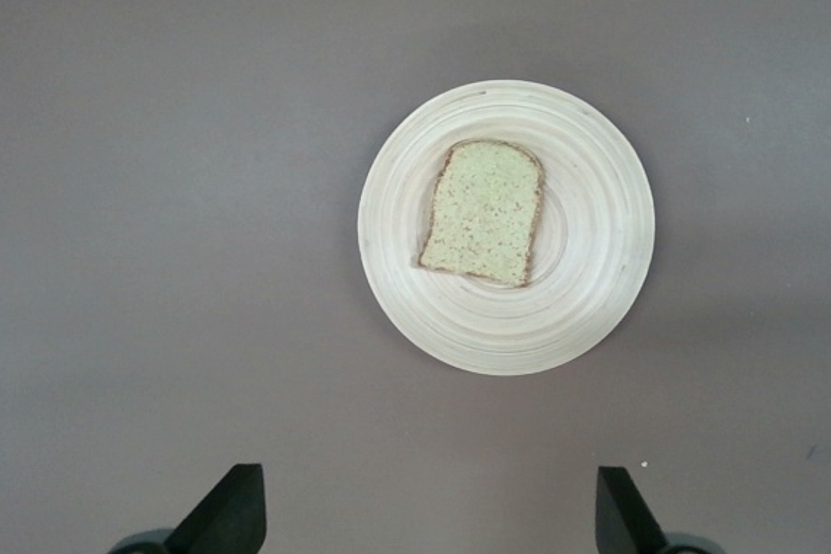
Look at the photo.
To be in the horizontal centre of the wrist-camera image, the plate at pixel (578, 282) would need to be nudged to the left.
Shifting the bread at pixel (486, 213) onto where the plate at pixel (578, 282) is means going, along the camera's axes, 9.8 cm right, 7.2 cm down and 1.7 cm forward.
